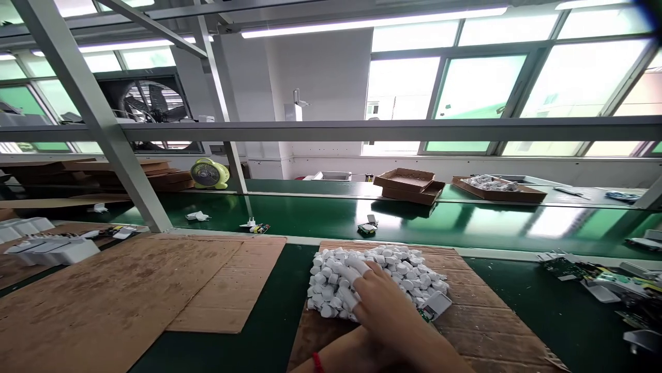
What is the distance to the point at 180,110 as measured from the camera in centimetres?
244.6

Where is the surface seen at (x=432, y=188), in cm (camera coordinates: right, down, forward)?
(79.7, 3.0, 124.1)

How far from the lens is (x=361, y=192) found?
3.793 ft

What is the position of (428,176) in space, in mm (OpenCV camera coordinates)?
(658, -73, 1066)

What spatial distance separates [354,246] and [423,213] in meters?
0.53

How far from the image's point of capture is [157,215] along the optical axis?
0.55 m

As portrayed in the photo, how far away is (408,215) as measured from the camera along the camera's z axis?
886 millimetres

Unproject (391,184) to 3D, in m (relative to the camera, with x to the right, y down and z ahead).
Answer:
(0.340, -0.005, 0.870)

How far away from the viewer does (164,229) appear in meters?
0.58

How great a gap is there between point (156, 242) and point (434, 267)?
0.81 meters

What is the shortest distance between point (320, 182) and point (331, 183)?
0.11 m

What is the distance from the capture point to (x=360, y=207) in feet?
9.00

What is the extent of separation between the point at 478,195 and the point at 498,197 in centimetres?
8.1

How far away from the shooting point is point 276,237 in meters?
0.53

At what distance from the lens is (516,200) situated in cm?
85.7

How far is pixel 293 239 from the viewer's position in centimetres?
51.8
